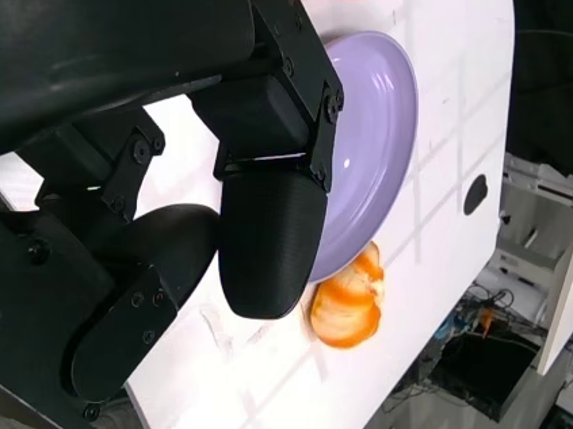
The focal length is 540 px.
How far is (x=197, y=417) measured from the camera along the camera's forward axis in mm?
451

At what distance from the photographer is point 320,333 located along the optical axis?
1.667 ft

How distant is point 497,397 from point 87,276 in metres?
2.78

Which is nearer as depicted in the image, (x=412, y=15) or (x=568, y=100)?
(x=412, y=15)

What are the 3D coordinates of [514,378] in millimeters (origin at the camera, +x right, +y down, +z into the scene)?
(1065, 769, 2570)

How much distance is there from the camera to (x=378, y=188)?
511 mm

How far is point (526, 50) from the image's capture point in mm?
917

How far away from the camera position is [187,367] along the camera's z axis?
1.358ft

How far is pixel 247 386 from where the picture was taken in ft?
1.61

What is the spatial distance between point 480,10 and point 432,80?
95mm

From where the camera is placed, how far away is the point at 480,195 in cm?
75.1

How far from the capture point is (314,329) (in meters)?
0.51

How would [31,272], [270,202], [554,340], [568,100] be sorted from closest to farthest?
1. [31,272]
2. [270,202]
3. [568,100]
4. [554,340]

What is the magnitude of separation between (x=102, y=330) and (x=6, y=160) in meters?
0.19

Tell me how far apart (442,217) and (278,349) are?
0.961 feet

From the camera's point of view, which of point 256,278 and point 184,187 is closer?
point 256,278

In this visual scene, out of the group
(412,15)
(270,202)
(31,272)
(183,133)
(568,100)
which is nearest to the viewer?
(31,272)

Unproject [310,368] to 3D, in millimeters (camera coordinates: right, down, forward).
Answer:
(25, 163, 571)

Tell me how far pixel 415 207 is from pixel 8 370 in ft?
1.85

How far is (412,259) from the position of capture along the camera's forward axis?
661 millimetres

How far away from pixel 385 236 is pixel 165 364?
11.17 inches

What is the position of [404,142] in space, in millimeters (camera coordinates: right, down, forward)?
(109, -67, 501)

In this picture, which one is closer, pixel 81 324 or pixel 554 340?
pixel 81 324
